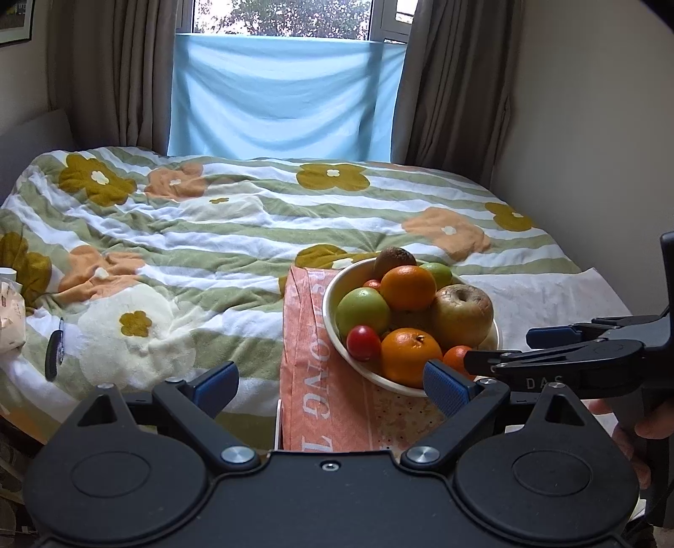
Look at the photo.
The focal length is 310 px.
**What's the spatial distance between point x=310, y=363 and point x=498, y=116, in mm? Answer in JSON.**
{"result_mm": 1608}

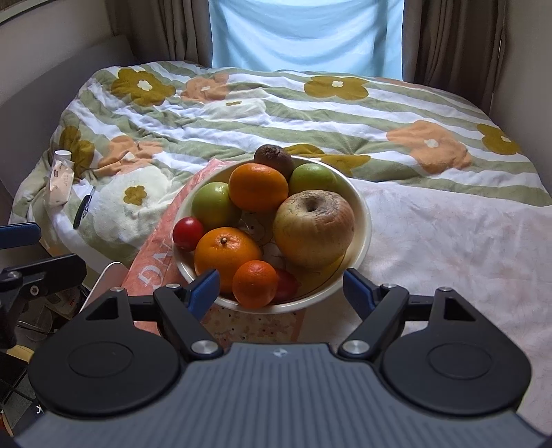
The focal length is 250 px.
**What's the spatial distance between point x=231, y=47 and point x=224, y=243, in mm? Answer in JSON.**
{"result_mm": 1571}

